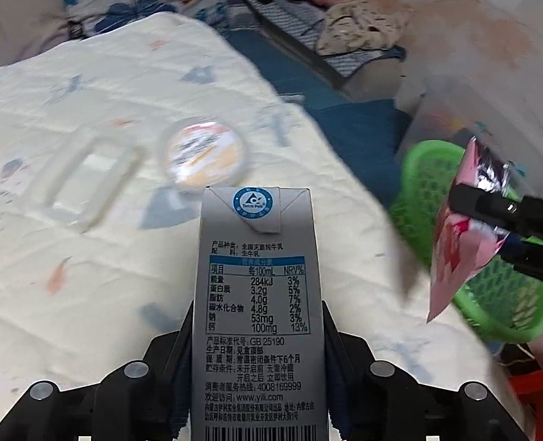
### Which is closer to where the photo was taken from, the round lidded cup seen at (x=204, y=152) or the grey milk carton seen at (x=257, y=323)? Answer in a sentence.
Of the grey milk carton seen at (x=257, y=323) and the round lidded cup seen at (x=204, y=152), the one nearer the lens is the grey milk carton.

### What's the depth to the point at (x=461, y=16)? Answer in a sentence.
The camera sees the point at (x=461, y=16) at a depth of 71.0 cm.

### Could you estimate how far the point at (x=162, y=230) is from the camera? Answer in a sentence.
In this image, the depth of the point at (x=162, y=230) is roughly 21.6 cm.

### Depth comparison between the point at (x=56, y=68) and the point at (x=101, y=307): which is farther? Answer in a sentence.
Out of the point at (x=56, y=68) and the point at (x=101, y=307), the one further from the camera is the point at (x=56, y=68).

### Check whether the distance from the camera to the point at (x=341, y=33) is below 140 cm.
Yes

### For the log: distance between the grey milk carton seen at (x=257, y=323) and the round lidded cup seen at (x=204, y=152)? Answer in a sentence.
The 3D distance between the grey milk carton seen at (x=257, y=323) and the round lidded cup seen at (x=204, y=152) comes to 16.4 cm.

